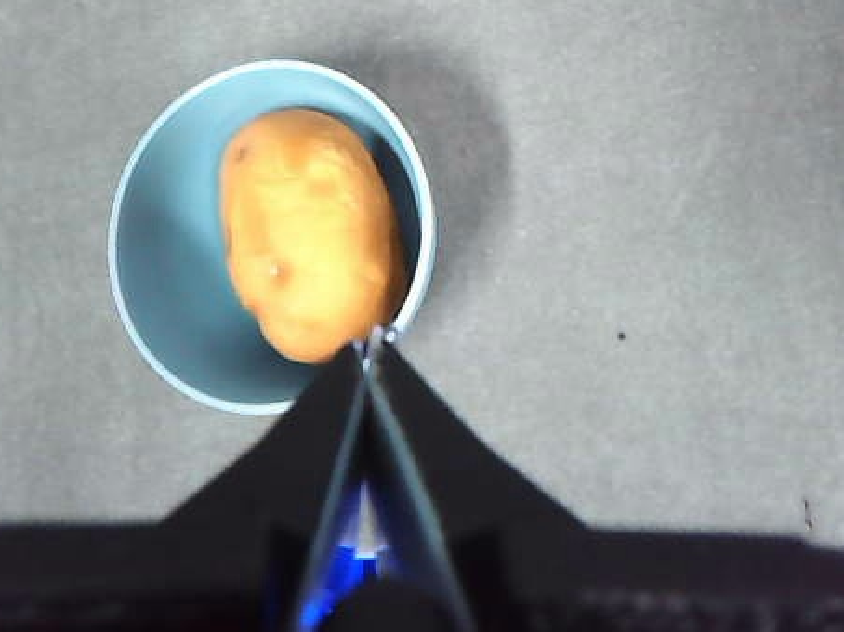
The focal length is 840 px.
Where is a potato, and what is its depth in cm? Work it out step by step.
Location: (315, 257)
Edge pixels: (226, 252), (394, 216)
Size in the image = sqrt((394 - 226)**2 + (252 - 216)**2) = 172 px
True size ~ 5.9 cm
Distance from the camera = focal length * true size / size in the image = 840 * 5.9 / 172 = 28.8 cm
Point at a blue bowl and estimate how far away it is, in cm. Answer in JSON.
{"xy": [183, 315], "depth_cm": 30.8}
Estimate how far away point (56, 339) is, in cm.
36.6
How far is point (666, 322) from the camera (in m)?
0.287
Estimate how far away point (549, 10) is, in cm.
31.7
